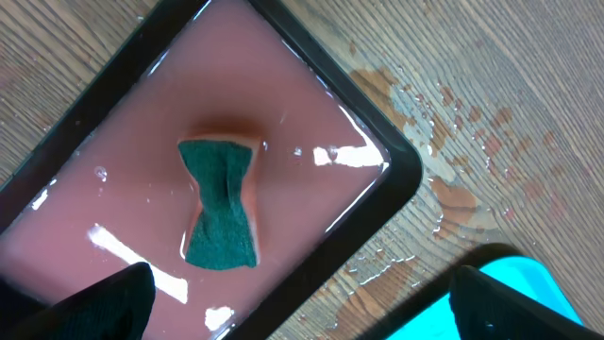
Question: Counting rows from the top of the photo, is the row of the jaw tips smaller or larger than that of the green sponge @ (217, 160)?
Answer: larger

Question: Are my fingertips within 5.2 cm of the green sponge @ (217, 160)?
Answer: no

